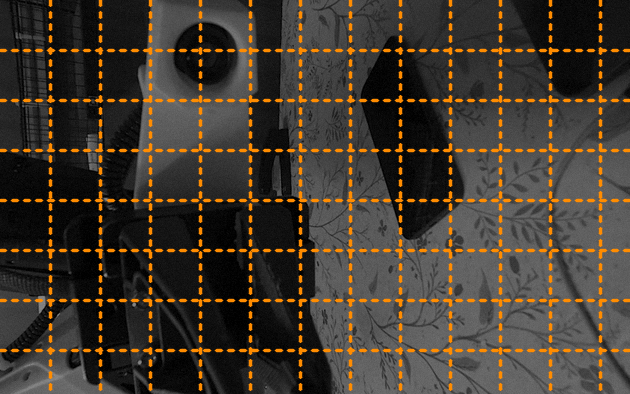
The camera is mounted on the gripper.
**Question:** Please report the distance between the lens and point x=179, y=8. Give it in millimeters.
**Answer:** Approximately 112 millimetres

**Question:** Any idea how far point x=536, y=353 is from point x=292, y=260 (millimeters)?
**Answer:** Approximately 151 millimetres

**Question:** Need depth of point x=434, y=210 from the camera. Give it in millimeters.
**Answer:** Approximately 261 millimetres

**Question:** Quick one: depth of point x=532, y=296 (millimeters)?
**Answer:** Approximately 197 millimetres

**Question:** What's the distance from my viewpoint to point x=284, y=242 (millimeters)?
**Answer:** Approximately 139 millimetres

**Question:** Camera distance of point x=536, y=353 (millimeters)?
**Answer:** Approximately 194 millimetres

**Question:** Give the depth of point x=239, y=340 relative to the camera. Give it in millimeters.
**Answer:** Approximately 145 millimetres

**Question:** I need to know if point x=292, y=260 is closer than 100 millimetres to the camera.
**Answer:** No

